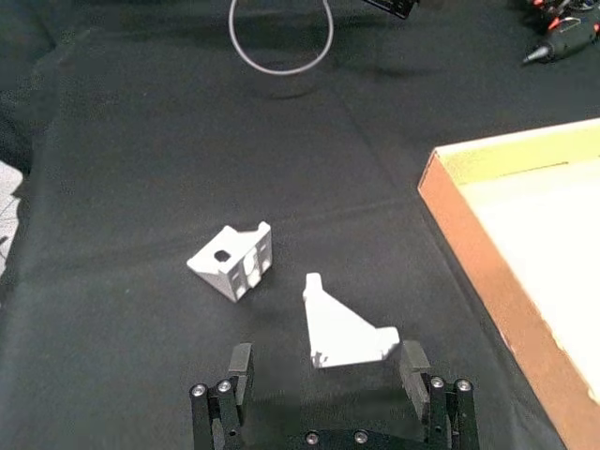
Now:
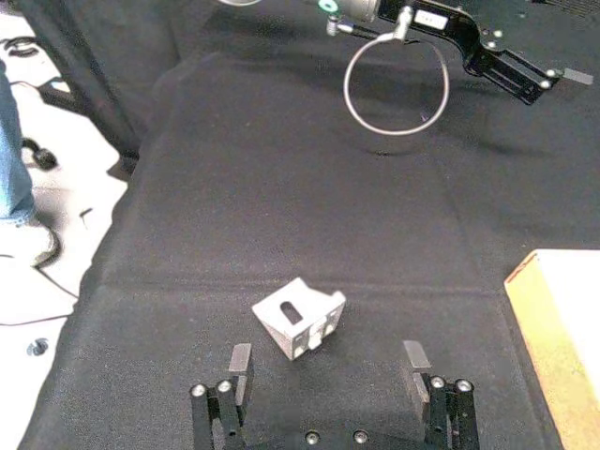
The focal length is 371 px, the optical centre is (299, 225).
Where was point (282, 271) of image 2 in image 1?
[209, 224]
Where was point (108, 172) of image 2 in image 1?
[12, 194]
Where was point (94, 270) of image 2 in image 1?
[10, 271]
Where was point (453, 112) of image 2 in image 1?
[346, 48]
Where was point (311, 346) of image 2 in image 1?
[252, 284]
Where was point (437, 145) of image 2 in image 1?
[336, 80]
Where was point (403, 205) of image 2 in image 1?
[315, 140]
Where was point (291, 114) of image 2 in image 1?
[187, 77]
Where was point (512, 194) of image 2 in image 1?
[411, 111]
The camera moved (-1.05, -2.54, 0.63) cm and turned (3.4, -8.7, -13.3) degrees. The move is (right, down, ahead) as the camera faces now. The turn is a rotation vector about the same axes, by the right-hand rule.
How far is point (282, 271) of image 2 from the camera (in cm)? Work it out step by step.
Match in image 1: (209, 224)
Lens distortion: small
Corrected for the turn = (209, 224) rotated by (-3.4, 8.7, 13.3) degrees = (267, 232)
Parallax in y = 232 - 271 = -39 px
Pixels from centre = 232 - 225 = 7 px
Depth = (focal length · move down - pixels from centre · move ahead) / parallax = (371 · (-2.54) - 7 · 0.63) / (-39) = (-942.34 - 4.41) / (-39) = -946.75 / (-39) = 24.3 cm
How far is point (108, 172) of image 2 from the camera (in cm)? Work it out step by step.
Match in image 1: (12, 194)
Lens distortion: small
Corrected for the turn = (12, 194) rotated by (-3.4, 8.7, 13.3) degrees = (105, 165)
Parallax in y = 165 - 172 = -7 px, too small to triangulate
Depth ≈ 135.1 cm
